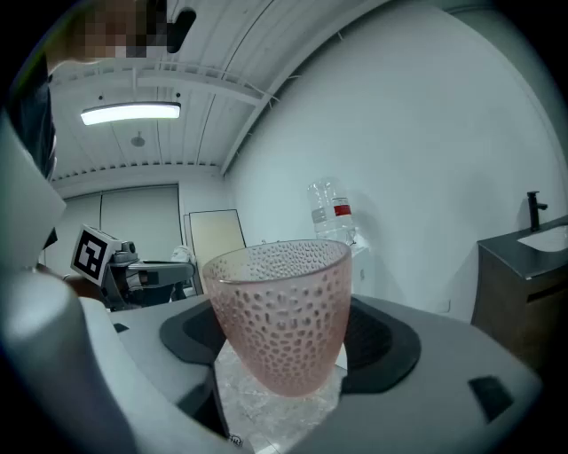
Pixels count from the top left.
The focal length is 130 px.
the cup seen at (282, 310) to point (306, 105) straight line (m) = 1.6
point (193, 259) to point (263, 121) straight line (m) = 2.2
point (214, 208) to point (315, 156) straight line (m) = 2.3
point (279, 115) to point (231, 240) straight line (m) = 2.1
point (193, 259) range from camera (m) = 1.7
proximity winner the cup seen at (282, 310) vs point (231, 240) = cup seen at (282, 310)
